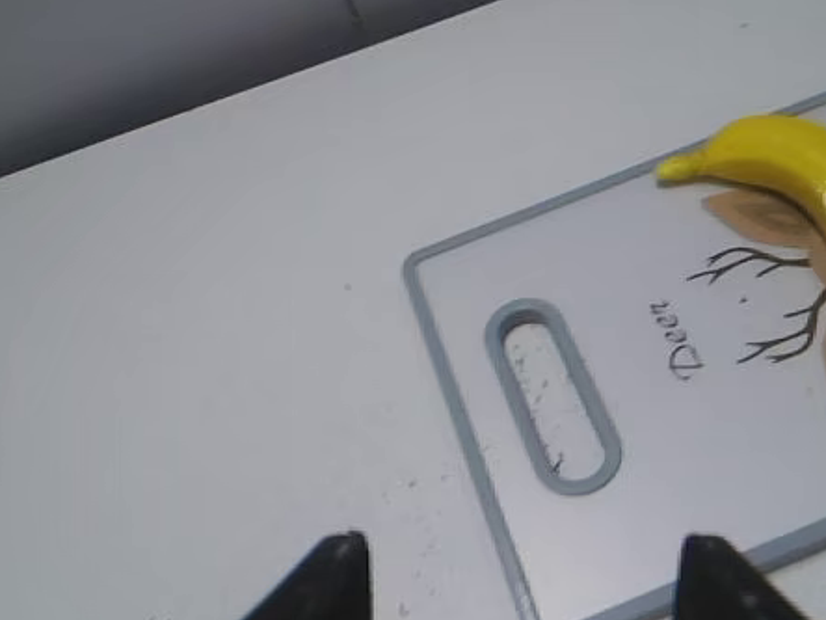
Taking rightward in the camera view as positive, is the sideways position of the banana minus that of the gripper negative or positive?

positive

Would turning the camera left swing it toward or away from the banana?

away from

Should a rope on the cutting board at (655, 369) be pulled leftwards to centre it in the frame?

yes

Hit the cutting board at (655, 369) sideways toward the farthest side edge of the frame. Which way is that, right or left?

left

